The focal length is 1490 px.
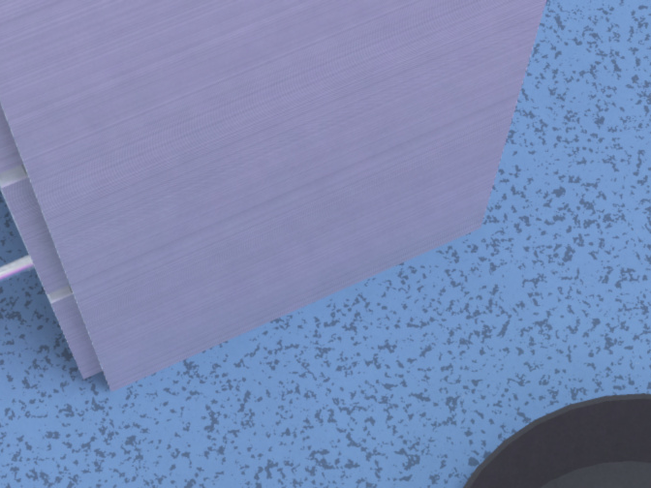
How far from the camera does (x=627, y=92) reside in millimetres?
932

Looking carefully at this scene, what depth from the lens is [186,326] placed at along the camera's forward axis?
0.813 meters

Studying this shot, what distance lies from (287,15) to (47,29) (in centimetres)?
10.3

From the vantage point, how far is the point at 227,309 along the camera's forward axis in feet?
2.683

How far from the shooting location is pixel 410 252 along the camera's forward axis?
0.874 metres

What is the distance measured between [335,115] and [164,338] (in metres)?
0.205

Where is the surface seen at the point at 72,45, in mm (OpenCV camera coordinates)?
(-88, -69, 520)

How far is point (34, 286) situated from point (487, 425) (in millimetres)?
276

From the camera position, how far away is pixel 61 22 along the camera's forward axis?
0.504 metres

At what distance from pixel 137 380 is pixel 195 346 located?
39 mm

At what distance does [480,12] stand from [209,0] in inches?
6.02

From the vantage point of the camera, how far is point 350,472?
83.4 cm

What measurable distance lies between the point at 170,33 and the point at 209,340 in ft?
1.096

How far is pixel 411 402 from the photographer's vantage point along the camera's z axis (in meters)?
0.850

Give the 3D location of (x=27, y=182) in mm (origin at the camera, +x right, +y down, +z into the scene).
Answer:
(-123, -25, 613)

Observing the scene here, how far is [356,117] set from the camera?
0.677m

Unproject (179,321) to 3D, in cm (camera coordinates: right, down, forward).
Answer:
(-7.8, 4.2, 80.1)

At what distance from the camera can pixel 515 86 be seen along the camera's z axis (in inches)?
28.74
